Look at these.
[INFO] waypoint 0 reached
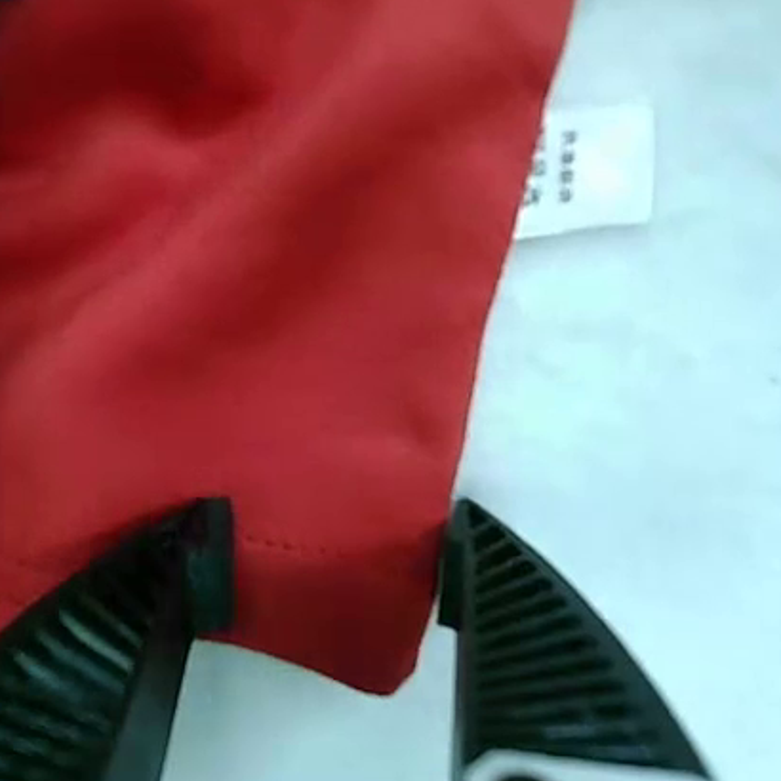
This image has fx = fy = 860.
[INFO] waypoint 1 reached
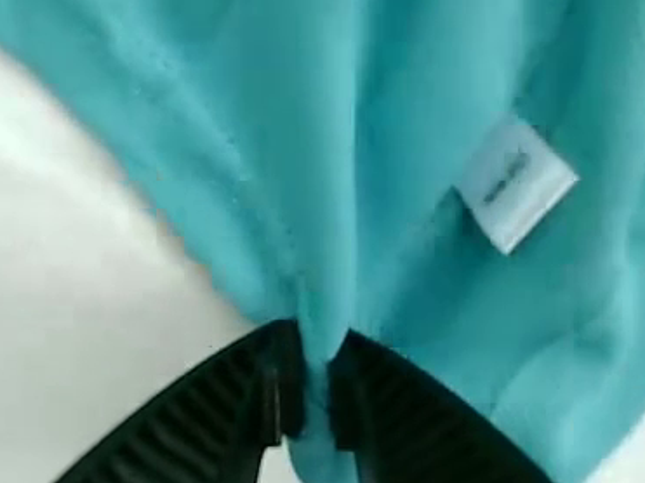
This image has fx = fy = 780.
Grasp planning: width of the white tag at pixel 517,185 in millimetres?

17 mm

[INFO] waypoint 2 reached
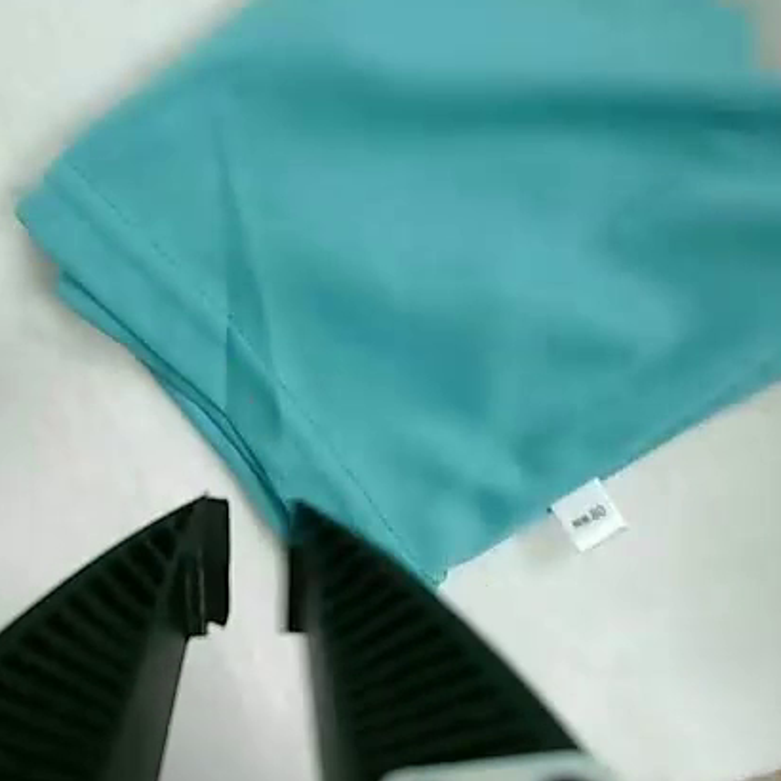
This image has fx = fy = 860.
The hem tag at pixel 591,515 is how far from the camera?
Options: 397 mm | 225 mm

225 mm

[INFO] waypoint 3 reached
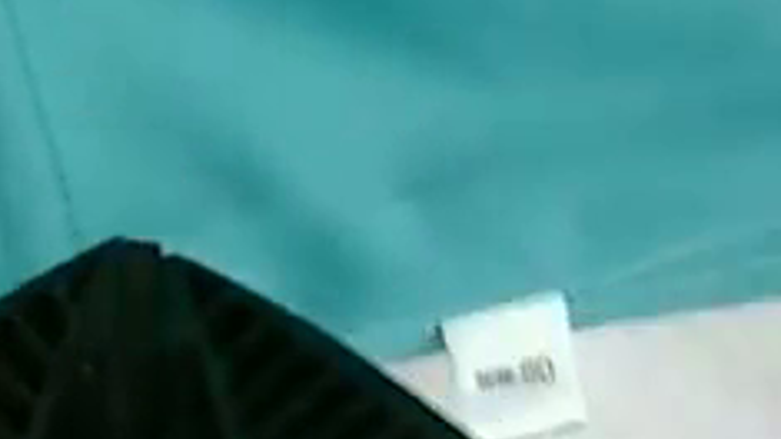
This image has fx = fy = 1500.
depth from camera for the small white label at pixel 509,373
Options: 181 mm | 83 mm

181 mm

